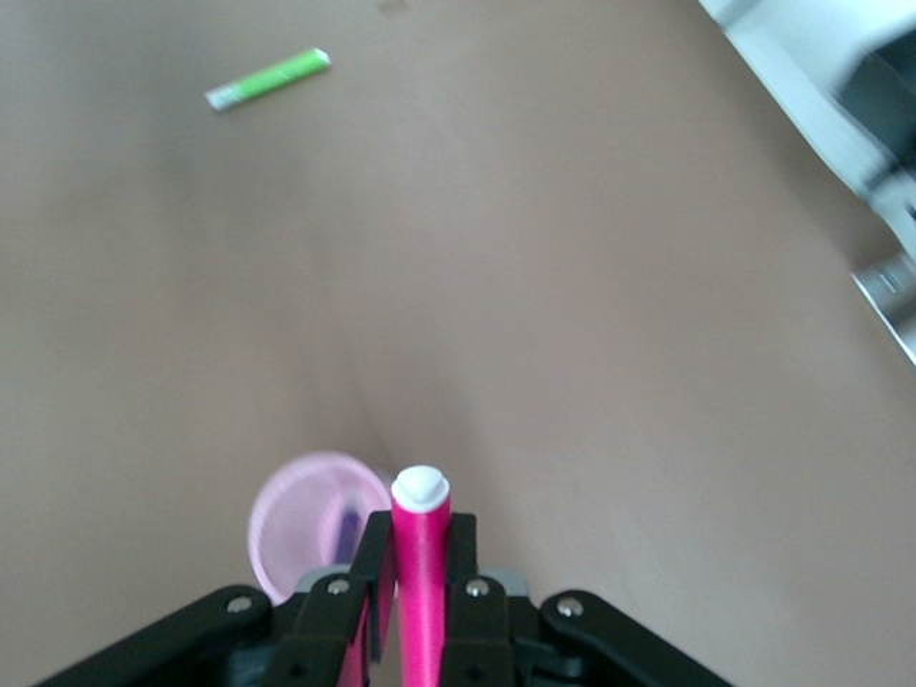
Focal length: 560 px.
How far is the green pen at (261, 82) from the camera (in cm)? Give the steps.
True size ≈ 14.0 cm
Edge pixels: (209, 105), (329, 54)
Apparent size = √((329 − 209)² + (105 − 54)²) = 130 px
Distance = focal length × true size / apparent size = 560 × 14.0 / 130 = 60.3 cm
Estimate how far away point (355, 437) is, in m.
0.439
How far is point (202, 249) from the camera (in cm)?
52.5
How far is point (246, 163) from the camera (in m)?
0.556
